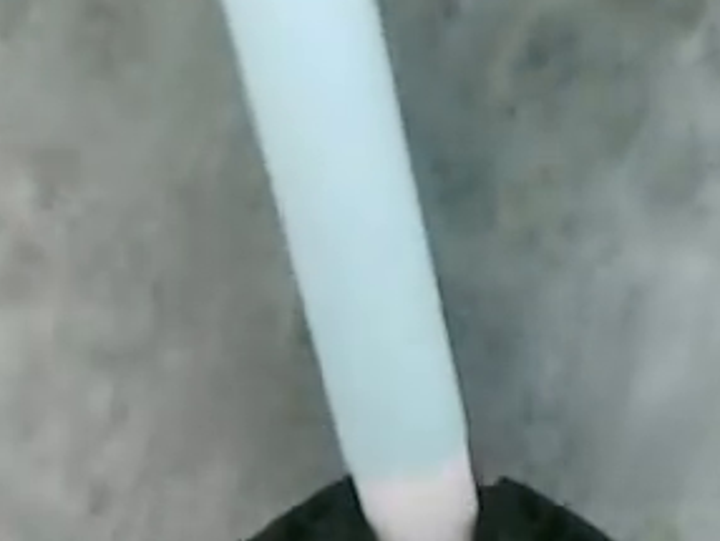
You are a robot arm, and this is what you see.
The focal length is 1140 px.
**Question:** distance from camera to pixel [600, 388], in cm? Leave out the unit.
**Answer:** 11.9

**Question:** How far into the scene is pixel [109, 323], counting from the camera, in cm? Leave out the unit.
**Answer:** 12.5

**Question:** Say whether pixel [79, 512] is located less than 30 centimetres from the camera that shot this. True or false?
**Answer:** True

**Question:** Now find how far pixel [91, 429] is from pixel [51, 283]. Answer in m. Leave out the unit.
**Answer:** 0.017

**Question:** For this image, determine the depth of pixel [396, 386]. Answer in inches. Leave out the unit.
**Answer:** 4.3

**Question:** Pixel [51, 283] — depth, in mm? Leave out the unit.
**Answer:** 125

